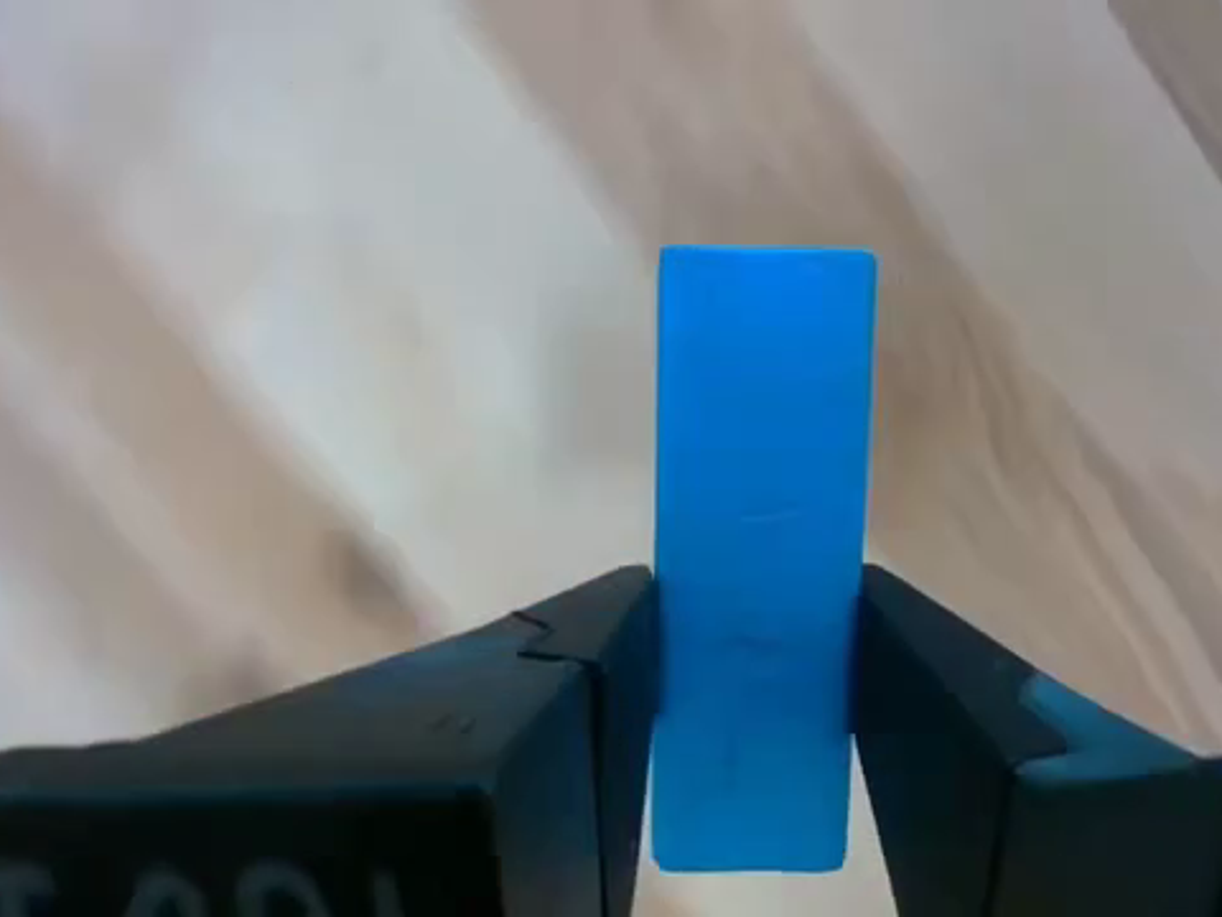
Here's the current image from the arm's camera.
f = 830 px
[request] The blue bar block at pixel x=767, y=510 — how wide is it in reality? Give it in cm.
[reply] Approx. 2.4 centimetres.
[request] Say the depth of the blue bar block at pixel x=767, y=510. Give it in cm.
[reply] Approx. 9.3 centimetres.
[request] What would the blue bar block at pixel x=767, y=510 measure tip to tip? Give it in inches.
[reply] Approx. 2.9 inches.
